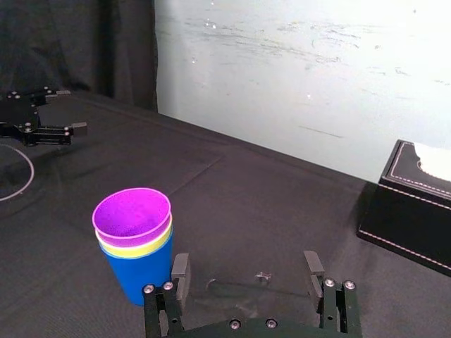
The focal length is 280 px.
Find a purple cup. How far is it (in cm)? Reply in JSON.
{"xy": [132, 216], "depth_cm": 26.7}
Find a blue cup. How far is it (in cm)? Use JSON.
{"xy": [149, 269], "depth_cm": 23.6}
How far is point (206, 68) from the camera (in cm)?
88.7
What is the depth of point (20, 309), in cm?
26.4
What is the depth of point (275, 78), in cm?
76.6
